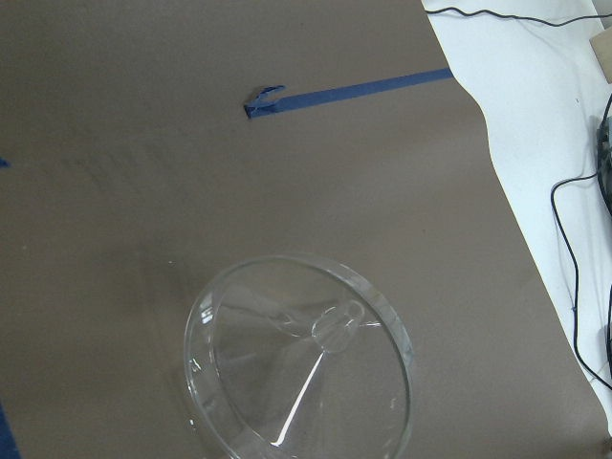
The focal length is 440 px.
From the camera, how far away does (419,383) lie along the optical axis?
30.8 cm

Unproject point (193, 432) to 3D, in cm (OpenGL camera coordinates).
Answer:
(-5.7, -10.2, -22.6)

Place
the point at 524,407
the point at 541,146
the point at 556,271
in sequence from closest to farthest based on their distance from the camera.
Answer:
the point at 524,407, the point at 556,271, the point at 541,146

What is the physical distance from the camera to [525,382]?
36.3 cm

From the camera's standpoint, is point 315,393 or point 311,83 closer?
point 315,393

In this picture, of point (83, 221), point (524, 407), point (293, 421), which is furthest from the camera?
point (524, 407)

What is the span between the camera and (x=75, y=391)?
0.670 feet

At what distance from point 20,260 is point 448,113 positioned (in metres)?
0.34

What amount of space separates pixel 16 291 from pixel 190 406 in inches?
3.92

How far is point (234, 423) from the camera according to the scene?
0.24 m

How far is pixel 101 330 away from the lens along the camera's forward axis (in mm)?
216

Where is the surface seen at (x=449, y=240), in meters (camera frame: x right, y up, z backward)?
(0.115, -0.007, -0.358)

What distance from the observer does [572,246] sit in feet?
2.07

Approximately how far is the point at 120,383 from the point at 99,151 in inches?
4.71

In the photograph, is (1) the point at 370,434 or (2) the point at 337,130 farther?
(2) the point at 337,130

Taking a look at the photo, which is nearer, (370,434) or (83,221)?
(83,221)

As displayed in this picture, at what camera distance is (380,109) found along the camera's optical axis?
35.3 cm

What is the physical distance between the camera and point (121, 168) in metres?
0.24

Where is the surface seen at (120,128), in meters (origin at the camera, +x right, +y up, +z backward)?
(-0.102, 0.057, -0.244)

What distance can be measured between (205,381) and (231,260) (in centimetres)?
6.8

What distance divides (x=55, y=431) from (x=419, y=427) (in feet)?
0.71

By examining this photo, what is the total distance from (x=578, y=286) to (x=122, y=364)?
2.014ft

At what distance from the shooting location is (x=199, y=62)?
28.1cm
